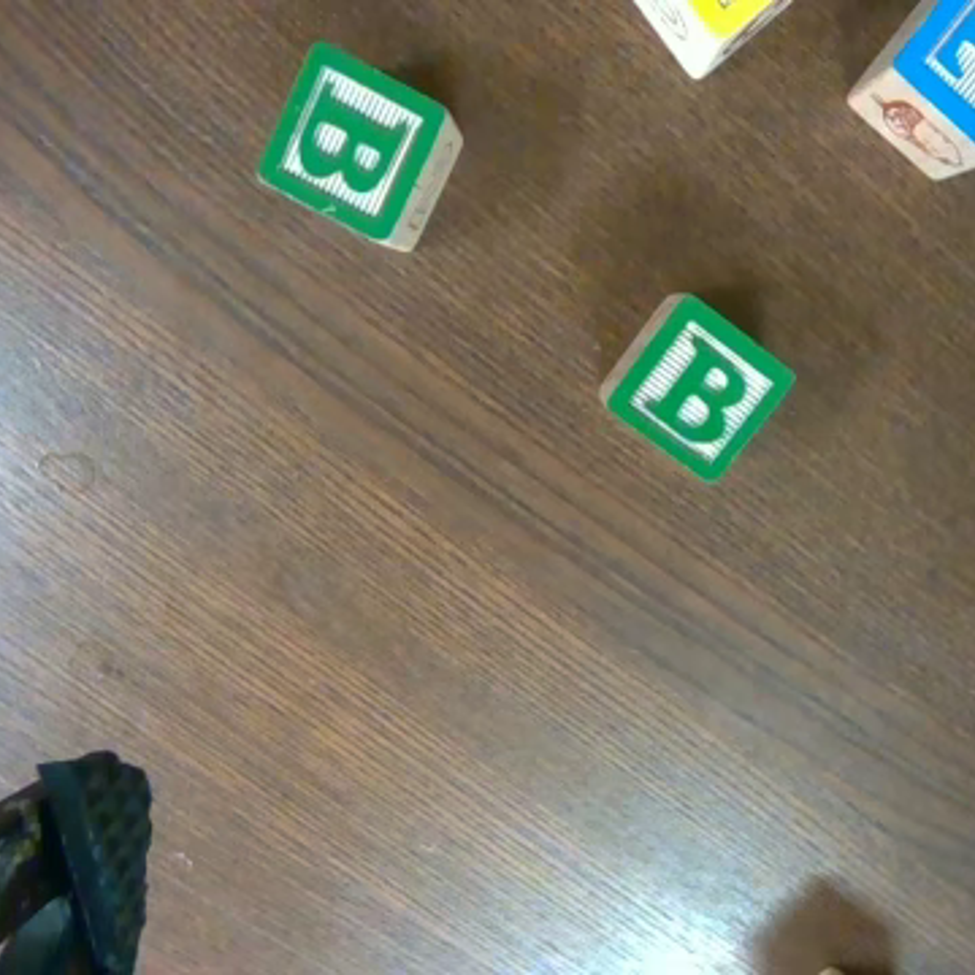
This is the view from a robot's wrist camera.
Query: what's the forward distance to the green block seen at <697, 388> from the fingertips along the tool axis
Result: Looks like 10.8 centimeters.
Query: Report the green block seen at <697, 388>'s offset above or below the gripper's aim line in the gripper frame.
Result: A correction of 0.9 centimeters up.
Query: Relative to the gripper, how far over to the left or right is the green block seen at <697, 388>?
Result: I'd say 2.6 centimeters to the right.
